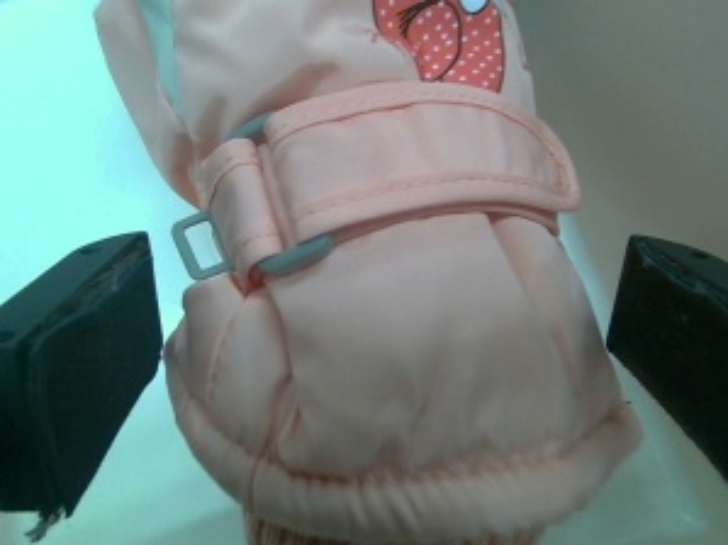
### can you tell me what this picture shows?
a puffy light pink mitten with a strap and a grey buckle sits between the two dark jaws of a gripper, with part of a red polka-dot design showing at the top.

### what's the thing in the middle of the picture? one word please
mitten

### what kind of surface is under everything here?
it's a smooth, pale surface with a bluish-green tint.

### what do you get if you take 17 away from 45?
you get 28

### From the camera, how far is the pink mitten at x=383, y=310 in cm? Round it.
8

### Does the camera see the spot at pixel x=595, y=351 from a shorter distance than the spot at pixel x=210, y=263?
yes

